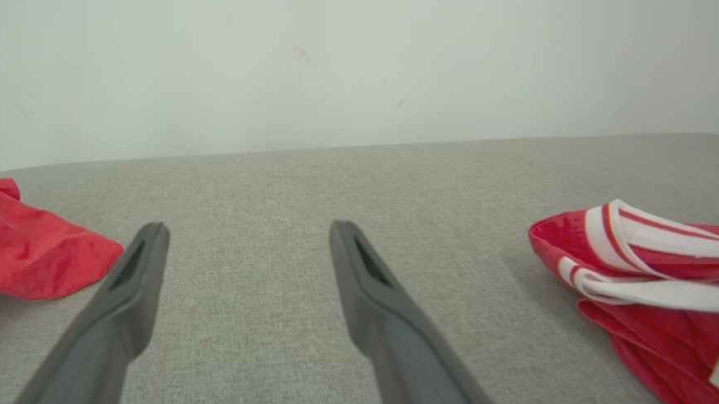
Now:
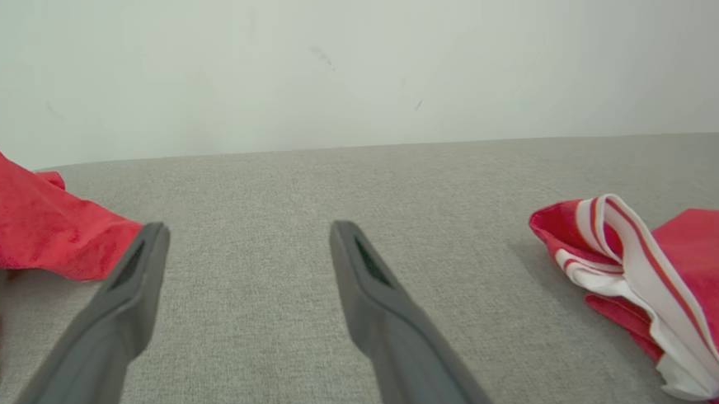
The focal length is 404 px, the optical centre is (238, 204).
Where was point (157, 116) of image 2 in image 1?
[130, 115]
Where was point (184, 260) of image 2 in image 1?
hidden
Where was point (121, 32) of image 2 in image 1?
[91, 27]
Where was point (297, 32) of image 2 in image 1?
[275, 28]
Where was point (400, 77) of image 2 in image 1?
[381, 76]
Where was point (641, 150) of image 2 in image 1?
[623, 152]
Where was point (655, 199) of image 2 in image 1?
[639, 205]
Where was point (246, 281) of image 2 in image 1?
[212, 299]
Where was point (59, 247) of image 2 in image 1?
[5, 265]
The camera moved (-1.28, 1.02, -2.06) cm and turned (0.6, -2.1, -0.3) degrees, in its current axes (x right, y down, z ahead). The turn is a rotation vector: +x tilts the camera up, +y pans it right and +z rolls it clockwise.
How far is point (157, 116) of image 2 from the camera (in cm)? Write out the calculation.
Same point in image 1: (130, 115)
Lens distortion: small
With the camera's turn undone = (130, 115) rotated by (-0.6, 2.1, 0.3) degrees = (146, 120)
Disparity in x = 146 - 157 = -11 px
Pixels from centre = 146 - 238 = -92 px
Depth = (focal length * move right - pixels from centre * move ahead) / disparity = (404 * (-1.28) - (-92) * (-2.06)) / (-11) = (-517.12 - 189.52) / (-11) = -706.64 / (-11) = 64.2 cm
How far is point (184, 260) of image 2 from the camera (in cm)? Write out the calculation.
Same point in image 1: hidden, so can't triangulate
Depth ≈ 29.9 cm
